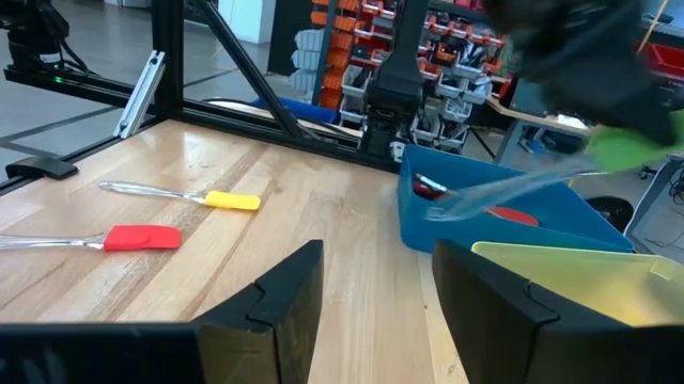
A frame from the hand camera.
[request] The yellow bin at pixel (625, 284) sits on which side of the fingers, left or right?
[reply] right
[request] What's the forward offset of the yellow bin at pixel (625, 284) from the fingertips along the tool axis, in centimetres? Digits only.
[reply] 21.2
